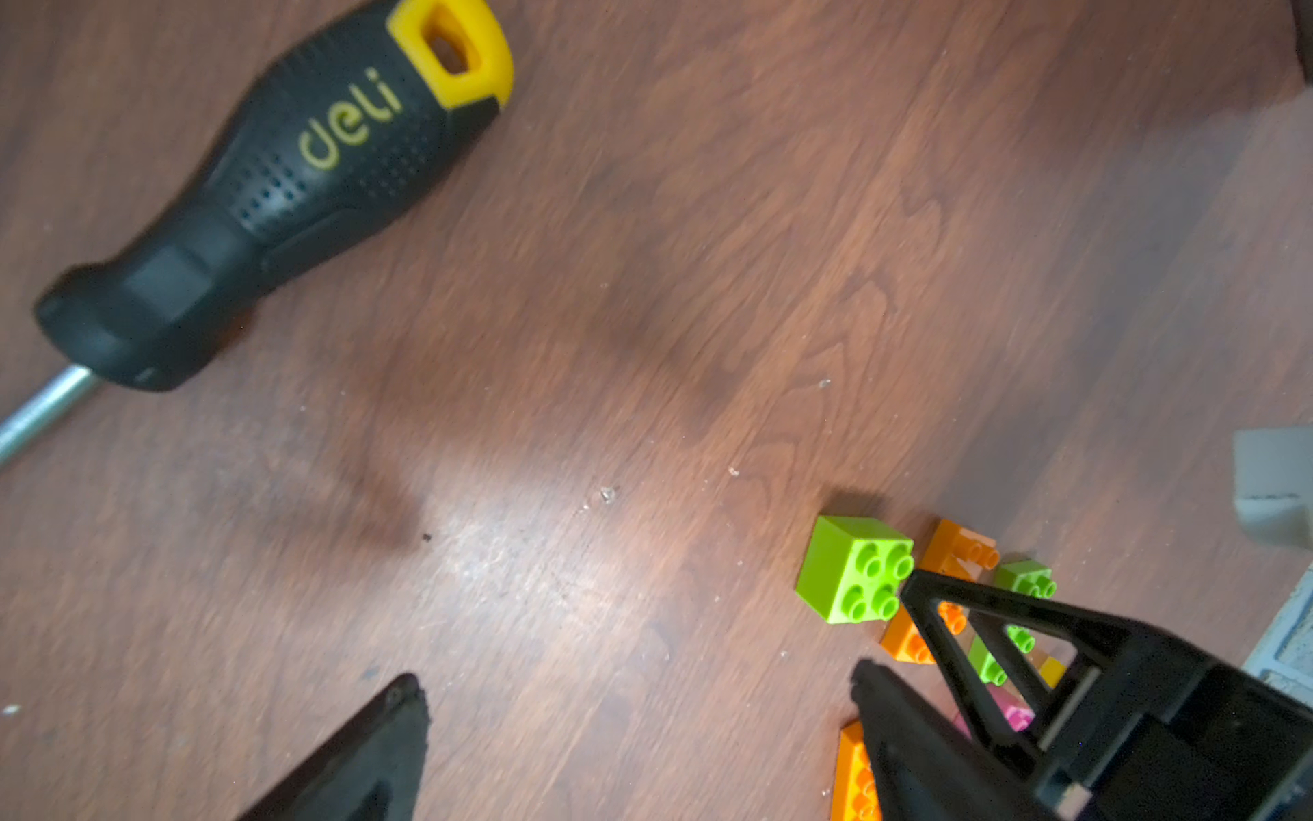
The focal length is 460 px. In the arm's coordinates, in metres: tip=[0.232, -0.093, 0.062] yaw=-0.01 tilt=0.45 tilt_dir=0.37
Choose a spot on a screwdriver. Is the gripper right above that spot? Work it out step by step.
Screwdriver: pixel (349, 129)
Going straight down, the gripper lands at: (574, 536)
Offset right in the image ≈ -0.041 m
Offset up in the image ≈ 0.098 m
Image right, in the arm's axes = (cos(yaw), sin(yaw)) = (cos(-0.01), sin(-0.01)) = (1.000, -0.010)
Image up, in the arm's axes = (-sin(yaw), cos(yaw)) = (0.010, 1.000)
Move = offset right * image right + offset up * image up = -0.041 * (1.000, -0.010) + 0.098 * (0.010, 1.000) = (-0.040, 0.098) m
Goal = tip + move = (0.232, -0.093) + (-0.040, 0.098) = (0.192, 0.005) m
Length of the move = sqrt((-0.040)^2 + 0.098^2) = 0.106 m
Lined up (within 0.02 m)? 0.106 >= 0.02, so no
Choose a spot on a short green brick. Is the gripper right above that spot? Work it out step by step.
Short green brick: pixel (859, 562)
Going straight down, the gripper lands at: (574, 536)
Offset right in the image ≈ 0.103 m
Offset up in the image ≈ -0.023 m
Image right, in the arm's axes = (cos(yaw), sin(yaw)) = (cos(-0.01), sin(-0.01)) = (1.000, -0.010)
Image up, in the arm's axes = (-sin(yaw), cos(yaw)) = (0.010, 1.000)
Move = offset right * image right + offset up * image up = 0.103 * (1.000, -0.010) + (-0.023) * (0.010, 1.000) = (0.103, -0.024) m
Goal = tip + move = (0.232, -0.093) + (0.103, -0.024) = (0.335, -0.117) m
Length of the move = sqrt(0.103^2 + (-0.024)^2) = 0.106 m
Lined up (within 0.02 m)? 0.106 >= 0.02, so no
